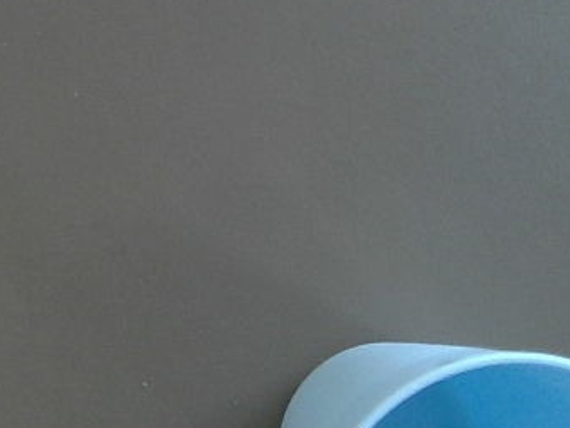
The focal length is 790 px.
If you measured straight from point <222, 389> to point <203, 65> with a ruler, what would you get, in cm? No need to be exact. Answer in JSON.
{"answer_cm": 9}

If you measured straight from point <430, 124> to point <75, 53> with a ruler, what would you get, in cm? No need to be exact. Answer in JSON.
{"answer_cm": 10}

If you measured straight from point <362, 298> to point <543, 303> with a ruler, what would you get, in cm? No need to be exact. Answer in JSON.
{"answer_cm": 5}

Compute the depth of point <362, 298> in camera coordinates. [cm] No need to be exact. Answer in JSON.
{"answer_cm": 22}

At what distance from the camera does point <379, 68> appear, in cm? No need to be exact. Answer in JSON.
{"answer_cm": 23}

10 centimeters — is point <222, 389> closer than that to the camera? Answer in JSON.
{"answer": false}

